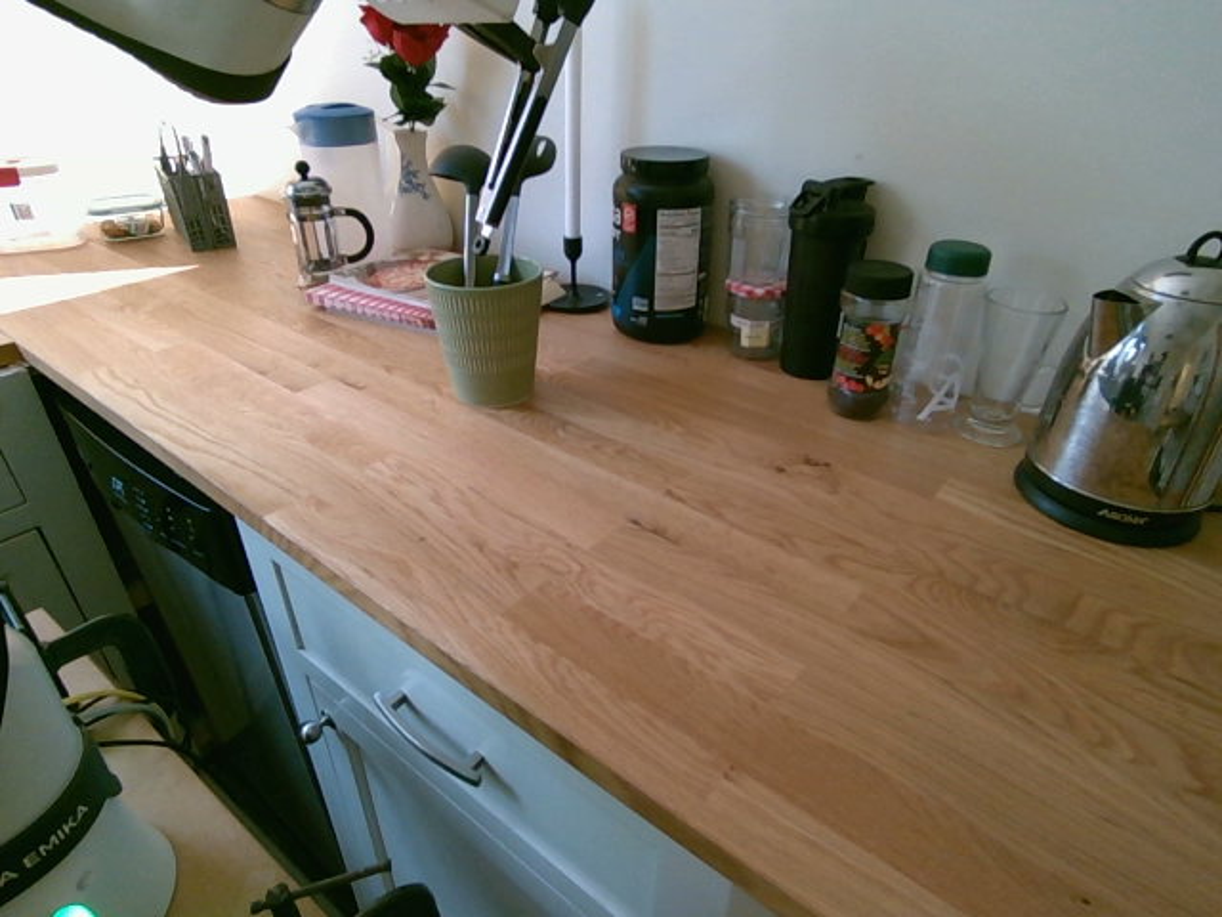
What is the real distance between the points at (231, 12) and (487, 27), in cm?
25.5
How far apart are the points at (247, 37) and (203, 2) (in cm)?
2.9
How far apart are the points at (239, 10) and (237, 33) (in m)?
0.01
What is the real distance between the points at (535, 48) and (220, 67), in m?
0.32
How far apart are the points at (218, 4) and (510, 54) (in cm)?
29.6
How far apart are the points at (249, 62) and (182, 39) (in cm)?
3.9
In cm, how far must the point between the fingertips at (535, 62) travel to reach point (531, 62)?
1.4
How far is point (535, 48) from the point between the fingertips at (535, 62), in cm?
1.6
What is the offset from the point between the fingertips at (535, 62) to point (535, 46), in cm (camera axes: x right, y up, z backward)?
0.2, 0.6, 1.6
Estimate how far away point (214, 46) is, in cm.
48.3
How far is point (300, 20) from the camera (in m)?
0.50
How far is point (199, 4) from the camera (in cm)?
46.6
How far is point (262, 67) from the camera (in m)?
0.50
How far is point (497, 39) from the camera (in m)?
0.68
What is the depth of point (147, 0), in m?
0.45
